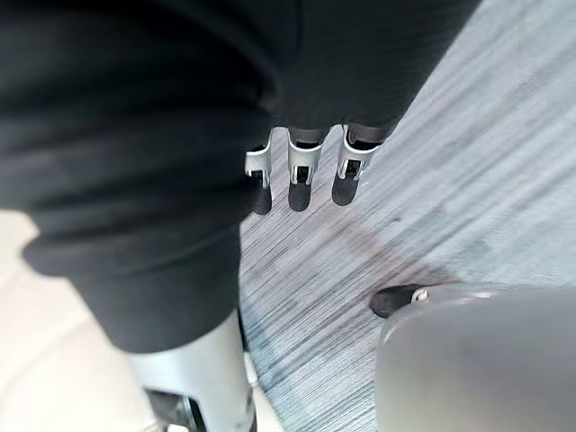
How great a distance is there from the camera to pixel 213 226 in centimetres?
6.1

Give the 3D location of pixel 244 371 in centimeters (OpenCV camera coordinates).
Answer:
(-1.2, 4.6, 8.7)

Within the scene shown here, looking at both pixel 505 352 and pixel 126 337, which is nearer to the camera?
pixel 126 337

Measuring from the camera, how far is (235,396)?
3.19 inches

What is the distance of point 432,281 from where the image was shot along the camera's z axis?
505 mm

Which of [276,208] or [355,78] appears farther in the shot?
[276,208]

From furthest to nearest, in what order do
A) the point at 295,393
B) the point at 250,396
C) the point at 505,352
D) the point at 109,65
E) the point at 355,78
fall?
the point at 295,393
the point at 505,352
the point at 250,396
the point at 355,78
the point at 109,65

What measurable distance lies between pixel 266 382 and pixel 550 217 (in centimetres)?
62.6

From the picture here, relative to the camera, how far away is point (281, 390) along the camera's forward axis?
0.605 m

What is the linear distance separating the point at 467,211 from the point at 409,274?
15.2 cm

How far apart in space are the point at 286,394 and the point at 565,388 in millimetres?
593

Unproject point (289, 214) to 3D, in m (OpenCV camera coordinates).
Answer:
(0.020, -0.031, 0.650)

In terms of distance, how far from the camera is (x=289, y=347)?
61.0 centimetres

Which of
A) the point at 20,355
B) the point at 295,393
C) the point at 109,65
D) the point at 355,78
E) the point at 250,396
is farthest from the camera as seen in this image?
the point at 295,393

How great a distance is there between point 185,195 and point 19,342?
575mm

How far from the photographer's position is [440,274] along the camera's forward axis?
1.641ft

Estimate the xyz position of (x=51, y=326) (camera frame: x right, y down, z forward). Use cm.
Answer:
(-34.9, 15.0, 41.3)

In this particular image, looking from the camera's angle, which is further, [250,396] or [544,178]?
[544,178]

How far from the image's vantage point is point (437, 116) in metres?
0.541

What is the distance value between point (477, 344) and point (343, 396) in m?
0.491

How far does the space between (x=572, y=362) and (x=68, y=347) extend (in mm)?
527

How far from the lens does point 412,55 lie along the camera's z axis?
0.060 metres

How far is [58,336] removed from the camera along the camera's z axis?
404 millimetres
